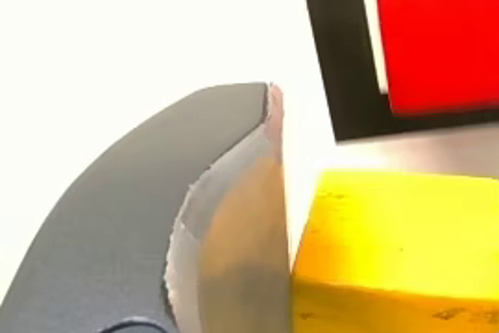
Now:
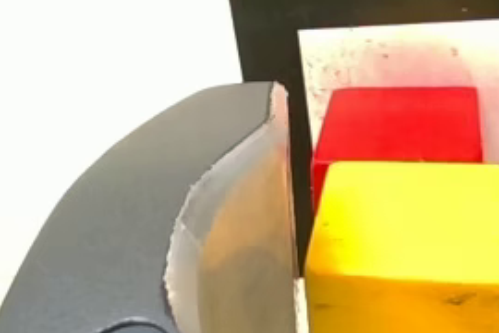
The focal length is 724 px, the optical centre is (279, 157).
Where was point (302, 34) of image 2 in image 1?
out of view
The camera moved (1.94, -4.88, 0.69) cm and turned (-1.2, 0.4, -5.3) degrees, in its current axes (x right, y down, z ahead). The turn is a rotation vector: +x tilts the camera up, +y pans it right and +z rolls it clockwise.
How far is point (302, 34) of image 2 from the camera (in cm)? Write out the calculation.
Match in image 1: out of view, so can't triangulate
Estimated depth ≈ 19.8 cm
